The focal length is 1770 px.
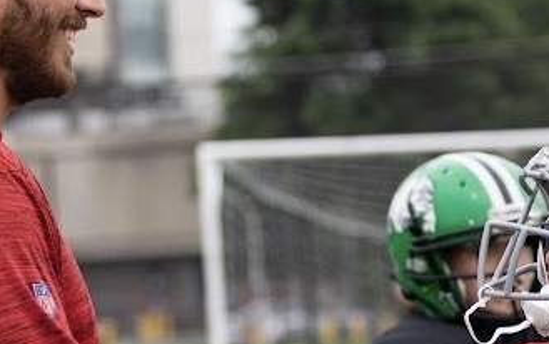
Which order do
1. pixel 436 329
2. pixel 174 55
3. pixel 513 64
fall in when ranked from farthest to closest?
pixel 174 55, pixel 513 64, pixel 436 329

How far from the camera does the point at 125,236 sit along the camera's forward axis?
3656 centimetres

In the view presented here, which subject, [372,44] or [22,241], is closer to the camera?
[22,241]

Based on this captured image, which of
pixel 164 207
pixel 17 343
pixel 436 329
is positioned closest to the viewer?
pixel 17 343

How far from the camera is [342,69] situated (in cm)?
2141

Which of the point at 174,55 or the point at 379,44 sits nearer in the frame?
the point at 379,44

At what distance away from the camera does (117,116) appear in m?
37.3

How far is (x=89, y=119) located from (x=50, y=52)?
3514 centimetres

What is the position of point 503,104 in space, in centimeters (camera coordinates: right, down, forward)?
(282, -84, 2178)

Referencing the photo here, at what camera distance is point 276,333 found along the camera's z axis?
59.1 ft

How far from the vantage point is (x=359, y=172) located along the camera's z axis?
12608mm

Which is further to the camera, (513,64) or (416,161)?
(513,64)

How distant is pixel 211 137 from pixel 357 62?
303cm

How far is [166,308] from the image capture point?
3706 cm

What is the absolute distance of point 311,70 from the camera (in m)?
22.5

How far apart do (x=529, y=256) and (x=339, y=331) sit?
11878mm

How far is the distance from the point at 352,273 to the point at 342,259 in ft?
0.42

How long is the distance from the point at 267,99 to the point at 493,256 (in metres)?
20.2

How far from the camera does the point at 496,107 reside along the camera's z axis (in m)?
21.7

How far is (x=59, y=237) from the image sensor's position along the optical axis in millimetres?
2530

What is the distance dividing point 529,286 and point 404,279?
334mm

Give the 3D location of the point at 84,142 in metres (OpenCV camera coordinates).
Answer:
(-3.88, -0.60, 36.13)

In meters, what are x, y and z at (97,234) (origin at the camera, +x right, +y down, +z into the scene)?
(-3.61, 1.28, 36.14)
